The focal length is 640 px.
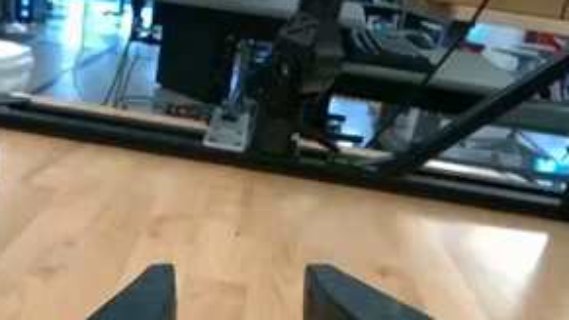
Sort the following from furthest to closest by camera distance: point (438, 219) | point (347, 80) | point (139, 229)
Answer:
point (347, 80)
point (438, 219)
point (139, 229)

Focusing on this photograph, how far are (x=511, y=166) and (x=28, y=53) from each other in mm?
2219

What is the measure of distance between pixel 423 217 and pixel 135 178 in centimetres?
31.4

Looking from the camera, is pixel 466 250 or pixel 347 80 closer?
pixel 466 250

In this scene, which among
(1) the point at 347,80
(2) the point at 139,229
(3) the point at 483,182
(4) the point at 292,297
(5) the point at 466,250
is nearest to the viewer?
(4) the point at 292,297

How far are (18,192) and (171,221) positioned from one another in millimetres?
150

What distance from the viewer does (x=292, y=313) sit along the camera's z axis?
462mm

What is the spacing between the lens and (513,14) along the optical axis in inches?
104.74

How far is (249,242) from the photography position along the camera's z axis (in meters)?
0.566

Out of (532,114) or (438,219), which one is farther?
(532,114)

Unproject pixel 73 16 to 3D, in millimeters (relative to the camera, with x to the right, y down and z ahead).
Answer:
(-1819, -1239, 5301)

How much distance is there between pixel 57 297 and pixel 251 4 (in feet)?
3.374

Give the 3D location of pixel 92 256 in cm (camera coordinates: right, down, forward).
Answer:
(-15.2, 7.7, 48.3)

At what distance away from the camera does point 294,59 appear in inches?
28.78

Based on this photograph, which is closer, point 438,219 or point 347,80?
point 438,219

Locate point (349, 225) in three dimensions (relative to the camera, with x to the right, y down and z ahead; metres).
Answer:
(0.062, 0.067, 0.655)

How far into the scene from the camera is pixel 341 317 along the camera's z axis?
8.7cm

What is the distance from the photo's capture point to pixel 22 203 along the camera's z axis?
0.550 m

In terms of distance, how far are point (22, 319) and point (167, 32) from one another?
3.433 feet

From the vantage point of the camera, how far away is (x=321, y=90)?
2.513 ft

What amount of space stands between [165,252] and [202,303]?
3.23 inches

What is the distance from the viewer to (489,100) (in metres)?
0.776

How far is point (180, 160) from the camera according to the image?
0.752 m
